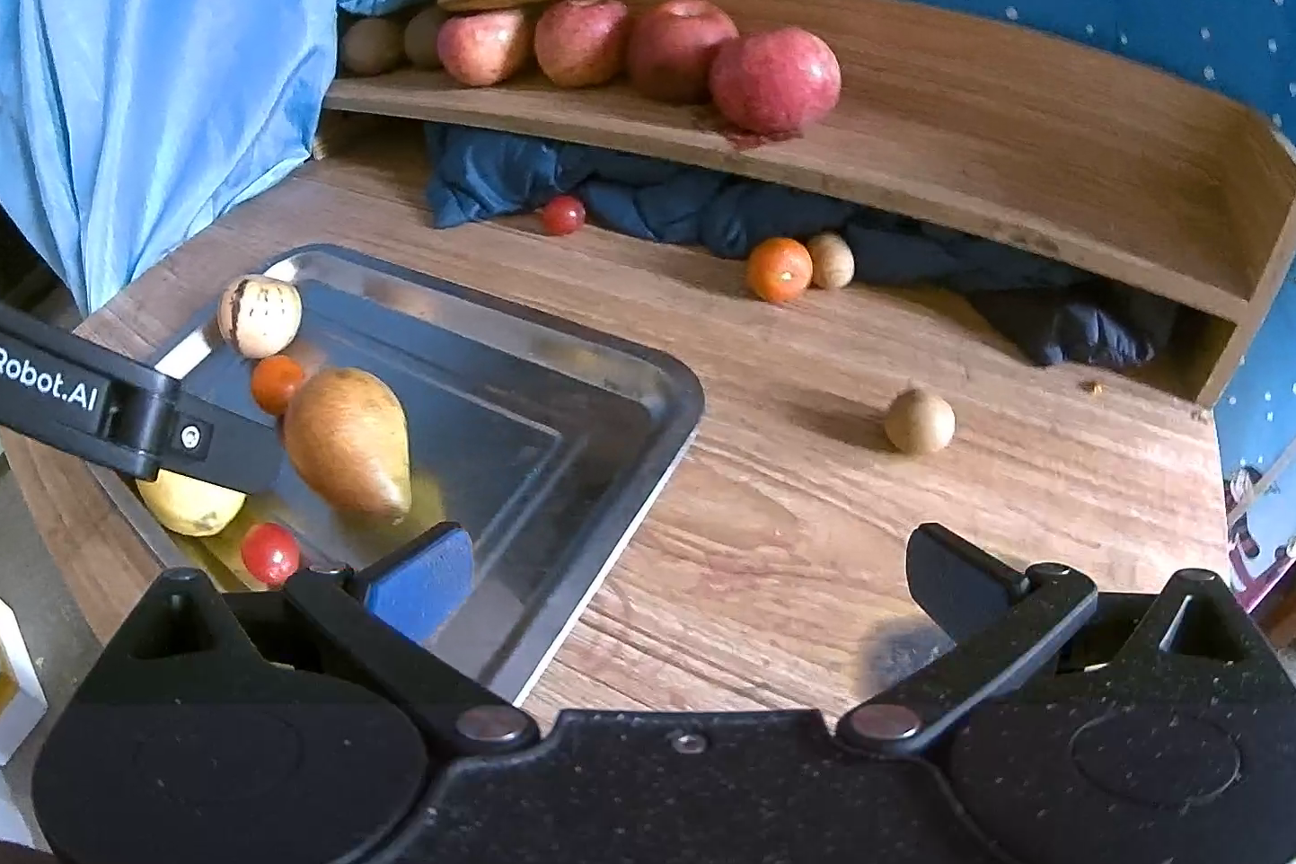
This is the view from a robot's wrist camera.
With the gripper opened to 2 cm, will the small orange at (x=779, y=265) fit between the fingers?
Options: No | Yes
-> No
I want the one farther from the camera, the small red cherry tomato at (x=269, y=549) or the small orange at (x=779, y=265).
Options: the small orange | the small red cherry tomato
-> the small orange
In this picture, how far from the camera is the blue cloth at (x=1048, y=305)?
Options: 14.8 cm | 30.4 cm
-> 30.4 cm
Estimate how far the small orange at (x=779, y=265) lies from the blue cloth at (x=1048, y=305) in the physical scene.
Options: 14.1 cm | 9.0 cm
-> 14.1 cm
